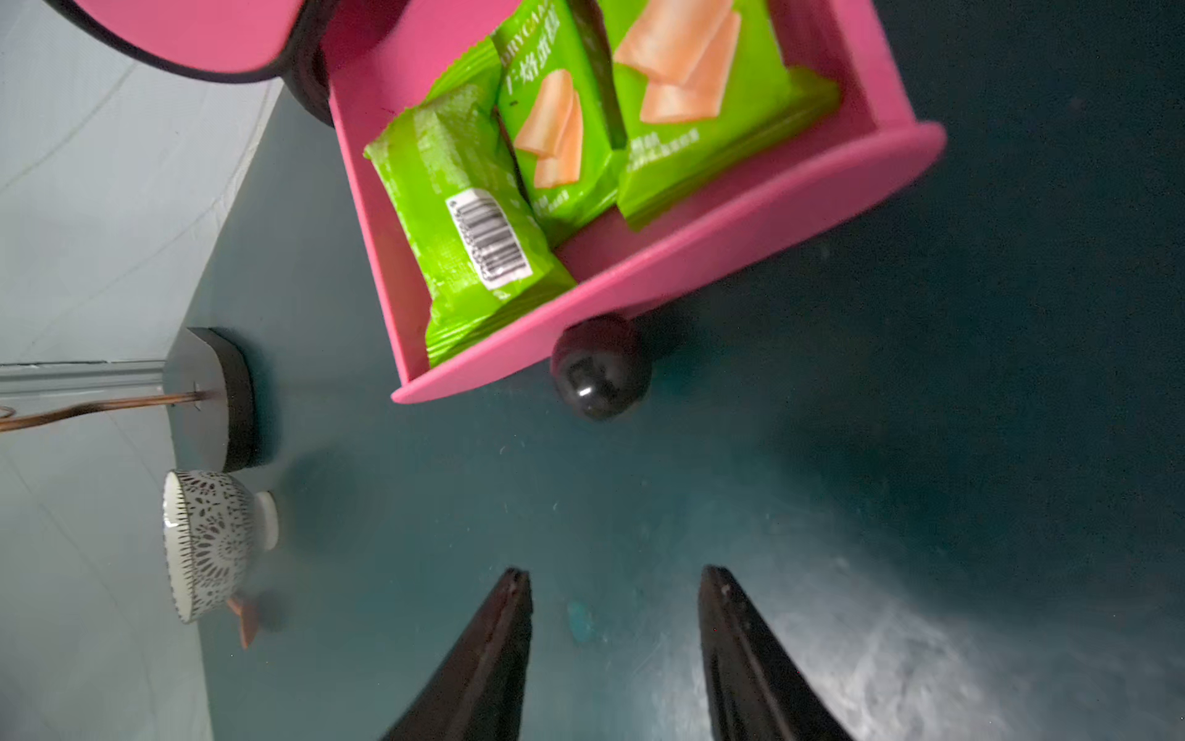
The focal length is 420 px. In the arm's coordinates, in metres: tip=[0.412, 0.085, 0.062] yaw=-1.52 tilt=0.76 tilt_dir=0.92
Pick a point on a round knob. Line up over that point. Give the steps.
Round knob: pixel (599, 369)
Going straight down, the gripper lands at: (696, 527)
Offset right in the image: about -0.014 m
Offset up in the image: about 0.049 m
Image right, in the arm's axes = (cos(yaw), sin(yaw)) = (cos(-1.52), sin(-1.52)) = (0.051, -0.999)
Image up, in the arm's axes = (-sin(yaw), cos(yaw)) = (0.999, 0.051)
Move = offset right * image right + offset up * image up = -0.014 * (0.051, -0.999) + 0.049 * (0.999, 0.051) = (0.048, 0.016) m
New position = tip + move = (0.412, 0.085) + (0.048, 0.016) = (0.460, 0.101) m
Distance to move = sqrt(0.048^2 + 0.016^2) = 0.051 m
Already lined up (within 0.02 m)? 0.051 >= 0.02, so no
